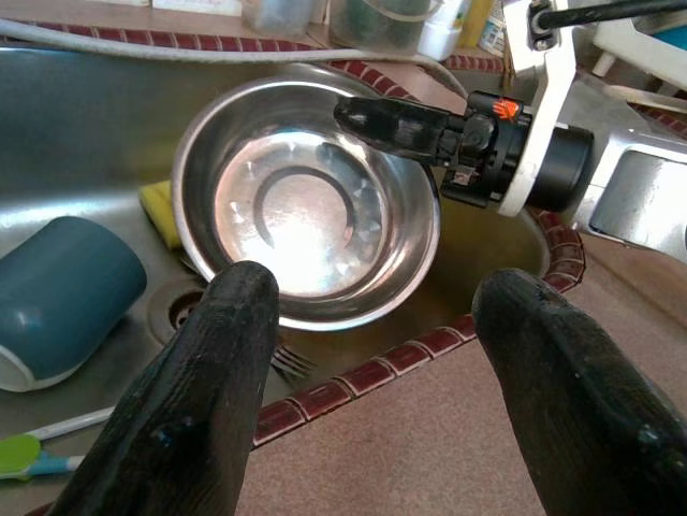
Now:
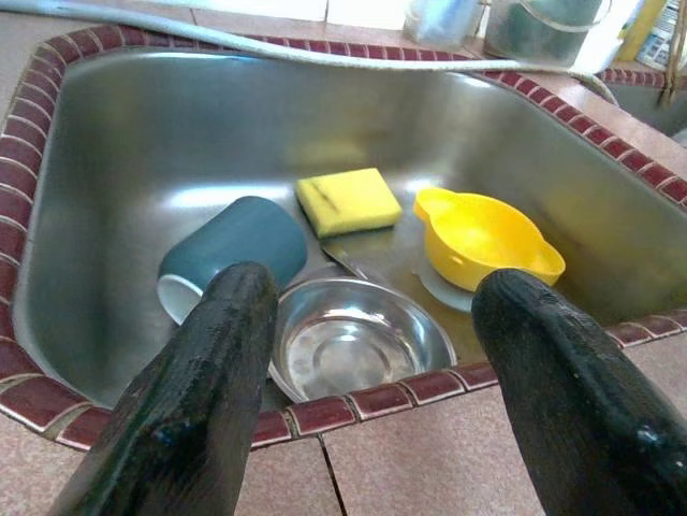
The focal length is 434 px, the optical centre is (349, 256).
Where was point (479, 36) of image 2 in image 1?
[326, 22]
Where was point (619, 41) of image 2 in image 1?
[458, 29]
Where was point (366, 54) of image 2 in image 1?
[197, 45]
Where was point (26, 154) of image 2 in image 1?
out of view
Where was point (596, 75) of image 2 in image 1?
[440, 63]
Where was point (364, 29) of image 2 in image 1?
[197, 15]
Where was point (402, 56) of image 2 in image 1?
[239, 47]
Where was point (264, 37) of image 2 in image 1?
[65, 25]
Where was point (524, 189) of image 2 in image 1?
hidden
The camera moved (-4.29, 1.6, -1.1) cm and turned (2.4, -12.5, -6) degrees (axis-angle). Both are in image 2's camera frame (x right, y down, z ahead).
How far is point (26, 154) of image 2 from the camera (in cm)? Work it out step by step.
Same point in image 1: out of view, so can't triangulate
Depth by eye ≈ 19.0 cm
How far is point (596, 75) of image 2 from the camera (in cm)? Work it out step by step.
Same point in image 1: (440, 63)
Lens distortion: small
Without the rotation = (440, 63) rotated by (-2.4, 12.5, 6) degrees = (563, 87)
Shift in x = 563 − 596 = -33 px
Pixels from centre = 563 − 349 = 214 px
Depth = (focal length × move right − pixels from centre × move ahead) ÷ shift = (434 × (-4.29) − 214 × (-1.1)) ÷ (-33) = (-1861.86 − (-235.4)) ÷ (-33) = -1626.46 ÷ (-33) = 49.3 cm
